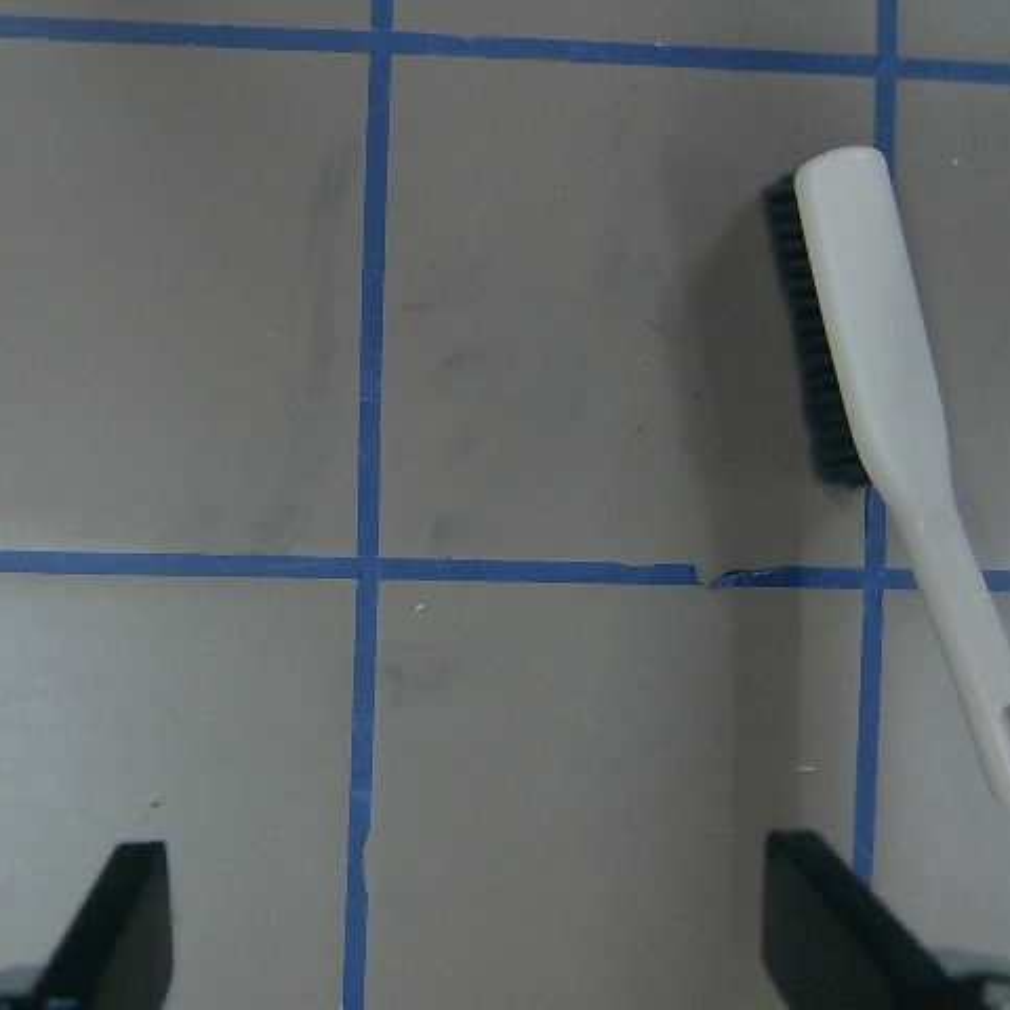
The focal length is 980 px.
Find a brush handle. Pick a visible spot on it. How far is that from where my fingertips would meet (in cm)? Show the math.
Where the fingertips would meet: pixel (462, 860), depth ~ 16.0 cm
Brush handle: pixel (1008, 741), depth ~ 37.0 cm
Forward = object depth - fingertip depth = 37.0 - 16.0 = 21.0 cm
Right of the fingertips ~ 22.4 cm
Down from the fingertips ~ 3.1 cm
Total distance = sqrt(forward**2 + right**2 + down**2) = sqrt(21.0**2 + 22.4**2 + 3.1**2) = 30.9 cm
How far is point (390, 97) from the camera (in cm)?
43.5
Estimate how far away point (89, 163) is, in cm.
42.9
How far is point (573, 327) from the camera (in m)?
0.44
